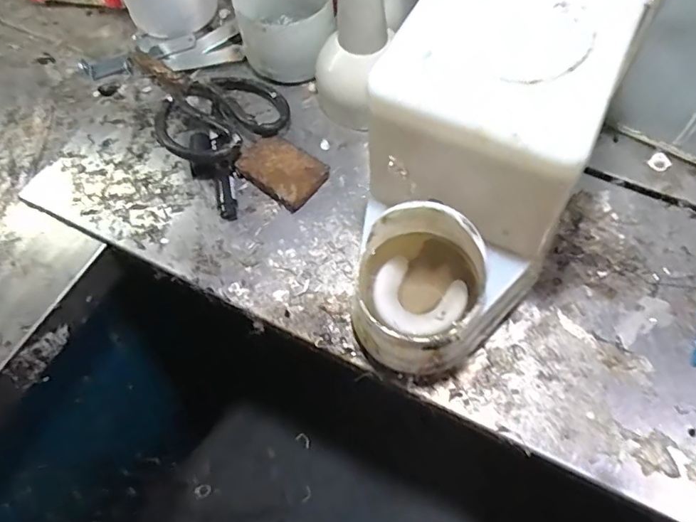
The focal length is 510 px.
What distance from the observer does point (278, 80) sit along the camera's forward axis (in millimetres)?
492

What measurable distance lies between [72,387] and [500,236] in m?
0.482

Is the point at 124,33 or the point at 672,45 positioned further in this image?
the point at 124,33

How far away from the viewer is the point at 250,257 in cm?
42.0

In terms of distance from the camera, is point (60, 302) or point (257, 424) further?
point (257, 424)

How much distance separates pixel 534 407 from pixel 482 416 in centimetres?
3.8

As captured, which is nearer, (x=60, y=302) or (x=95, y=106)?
(x=60, y=302)

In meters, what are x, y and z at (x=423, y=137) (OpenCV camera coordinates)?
(0.044, -0.071, 0.290)

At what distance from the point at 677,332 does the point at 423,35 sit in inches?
11.06

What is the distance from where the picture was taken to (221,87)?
0.497 meters

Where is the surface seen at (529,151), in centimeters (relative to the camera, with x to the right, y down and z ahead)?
(9.7, -5.9, 26.4)

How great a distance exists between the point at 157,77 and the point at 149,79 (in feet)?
0.033

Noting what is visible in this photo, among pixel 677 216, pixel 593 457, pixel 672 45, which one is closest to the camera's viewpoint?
pixel 593 457

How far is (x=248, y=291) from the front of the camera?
40.9 cm

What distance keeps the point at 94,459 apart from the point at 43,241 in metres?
0.318

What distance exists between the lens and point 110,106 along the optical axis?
511 millimetres

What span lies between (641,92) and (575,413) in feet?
0.896

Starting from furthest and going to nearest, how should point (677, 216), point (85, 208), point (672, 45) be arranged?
point (85, 208) > point (677, 216) > point (672, 45)

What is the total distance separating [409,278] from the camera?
38.0cm

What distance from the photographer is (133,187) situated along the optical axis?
0.464 metres

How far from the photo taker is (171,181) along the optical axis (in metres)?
0.461

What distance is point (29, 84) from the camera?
56.8cm

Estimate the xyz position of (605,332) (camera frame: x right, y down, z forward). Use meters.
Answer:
(0.192, 0.053, 0.365)
